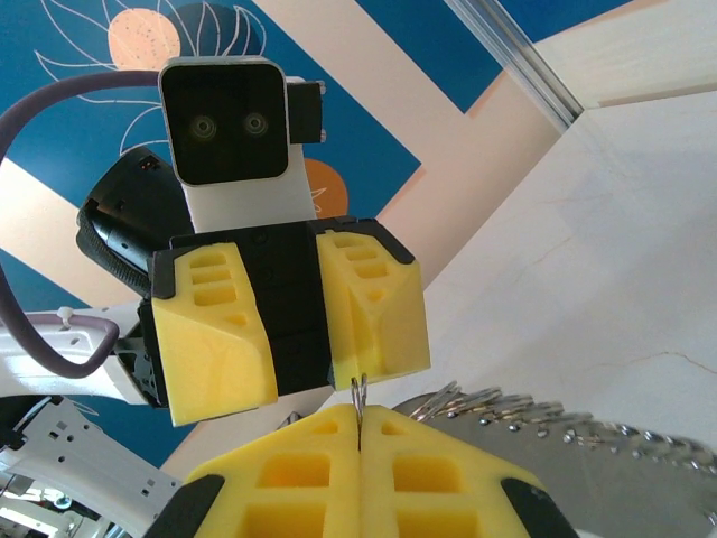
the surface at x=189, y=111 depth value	15.7 cm
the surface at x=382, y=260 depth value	13.8 cm
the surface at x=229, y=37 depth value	65.9 cm
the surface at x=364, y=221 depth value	17.2 cm
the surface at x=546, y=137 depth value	77.6 cm
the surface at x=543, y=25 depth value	64.2 cm
